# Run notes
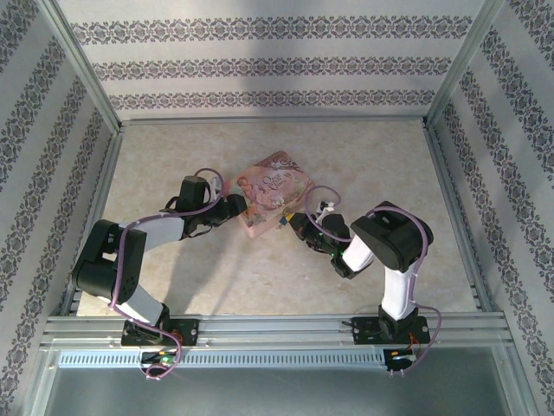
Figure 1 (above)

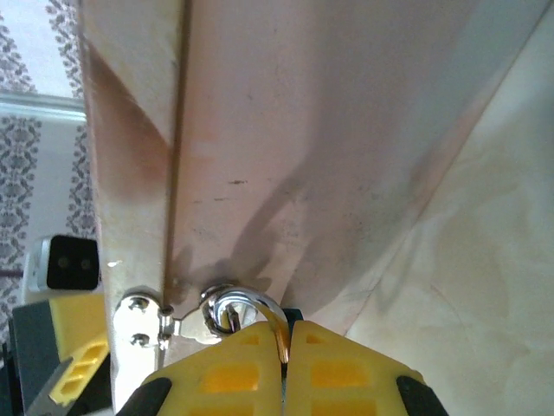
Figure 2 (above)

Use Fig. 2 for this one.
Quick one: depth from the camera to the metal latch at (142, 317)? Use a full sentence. The metal latch at (142, 317) is at a depth of 9.2 cm.
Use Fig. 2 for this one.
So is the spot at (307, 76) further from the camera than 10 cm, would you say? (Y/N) N.
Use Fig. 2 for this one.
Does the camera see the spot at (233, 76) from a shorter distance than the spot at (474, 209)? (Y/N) Y.
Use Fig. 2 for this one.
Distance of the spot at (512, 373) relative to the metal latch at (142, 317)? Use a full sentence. The estimated distance from the spot at (512, 373) to the metal latch at (142, 317) is 9.0 cm.
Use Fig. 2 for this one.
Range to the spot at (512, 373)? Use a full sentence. The estimated depth of the spot at (512, 373) from the camera is 7.4 cm.
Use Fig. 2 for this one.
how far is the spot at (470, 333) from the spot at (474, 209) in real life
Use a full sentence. The distance of the spot at (474, 209) from the spot at (470, 333) is about 3.1 cm.
